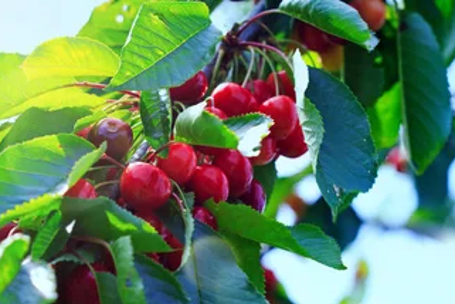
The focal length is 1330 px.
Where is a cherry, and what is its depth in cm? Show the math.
Pixel: (145, 186)
Edges: (121, 178), (170, 195)
Size in pixels = √((170 - 121)² + (195 - 178)²) = 52 px
Actual size ≈ 2.2 cm
Distance from the camera = focal length · actual size / size in pixels = 1330 · 2.2 / 52 = 56.3 cm
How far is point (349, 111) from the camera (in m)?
0.64
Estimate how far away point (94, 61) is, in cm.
60.4
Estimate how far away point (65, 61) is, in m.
0.60
